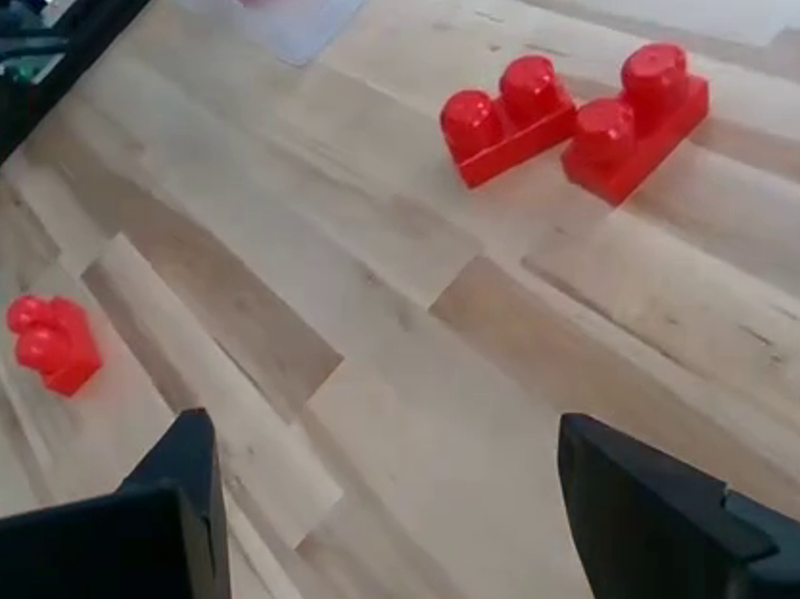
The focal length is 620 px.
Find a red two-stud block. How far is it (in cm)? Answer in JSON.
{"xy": [54, 350], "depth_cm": 36.7}
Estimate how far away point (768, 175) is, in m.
0.259
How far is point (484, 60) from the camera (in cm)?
35.7
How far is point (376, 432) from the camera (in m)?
0.287
